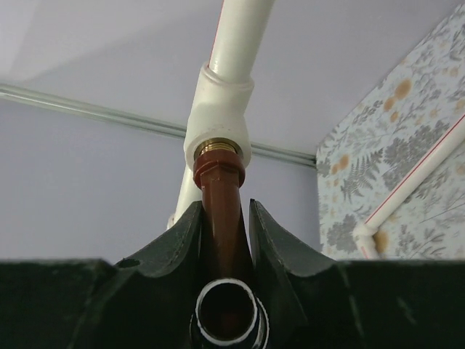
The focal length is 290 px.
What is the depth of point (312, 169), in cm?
93.0
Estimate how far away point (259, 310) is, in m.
0.095
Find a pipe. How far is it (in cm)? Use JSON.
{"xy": [453, 138], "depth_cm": 40.9}
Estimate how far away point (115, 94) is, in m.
0.750
